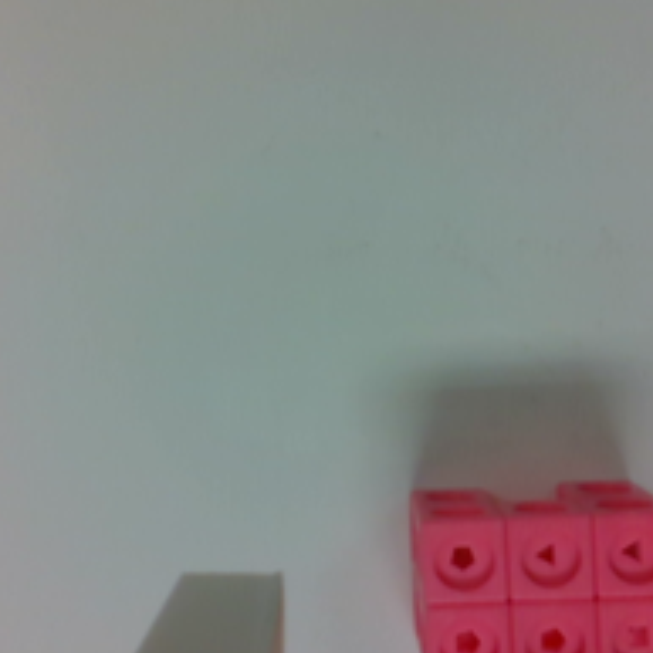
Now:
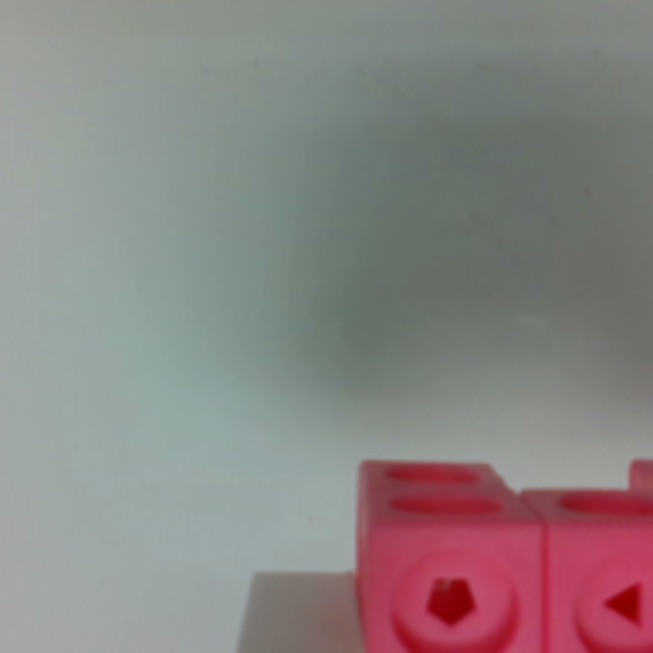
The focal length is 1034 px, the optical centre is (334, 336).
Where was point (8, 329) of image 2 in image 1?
[198, 429]
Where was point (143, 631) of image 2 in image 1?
[297, 638]
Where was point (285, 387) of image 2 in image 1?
[392, 463]
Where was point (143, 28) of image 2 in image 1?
[287, 219]
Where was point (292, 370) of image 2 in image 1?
[396, 451]
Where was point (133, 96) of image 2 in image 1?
[281, 265]
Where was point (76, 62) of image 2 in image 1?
[241, 244]
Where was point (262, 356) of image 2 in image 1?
[375, 442]
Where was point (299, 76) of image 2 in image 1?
[396, 247]
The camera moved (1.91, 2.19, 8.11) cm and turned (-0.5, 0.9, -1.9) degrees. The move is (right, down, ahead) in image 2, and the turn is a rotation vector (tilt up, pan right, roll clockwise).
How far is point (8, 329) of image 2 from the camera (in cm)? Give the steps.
Same point in image 1: (198, 429)
Lens distortion: small
With the camera's turn undone = (198, 429) rotated by (0.5, -0.9, 1.9) degrees = (179, 415)
Disparity in x = 179 - 8 = 171 px
Pixels from centre = 179 - 334 = -155 px
Depth = (focal length * move right - pixels from centre * move ahead) / disparity = (1034 * 1.91 - (-155) * 8.11) / 171 = (1974.94 - (-1257.05)) / 171 = 3231.99 / 171 = 18.9 cm
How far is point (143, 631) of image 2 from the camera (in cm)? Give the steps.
Same point in image 1: (297, 638)
Lens distortion: small
With the camera's turn undone = (297, 638) rotated by (0.5, -0.9, 1.9) degrees = (271, 627)
Disparity in x = 271 - 143 = 128 px
Pixels from centre = 271 - 334 = -63 px
Depth = (focal length * move right - pixels from centre * move ahead) / disparity = (1034 * 1.91 - (-63) * 8.11) / 128 = (1974.94 - (-510.93)) / 128 = 2485.87 / 128 = 19.4 cm
